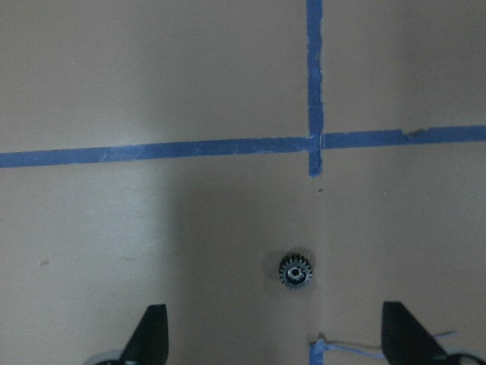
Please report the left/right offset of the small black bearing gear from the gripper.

Right by 2.0cm.

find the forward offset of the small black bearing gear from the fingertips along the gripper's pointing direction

7.5cm.

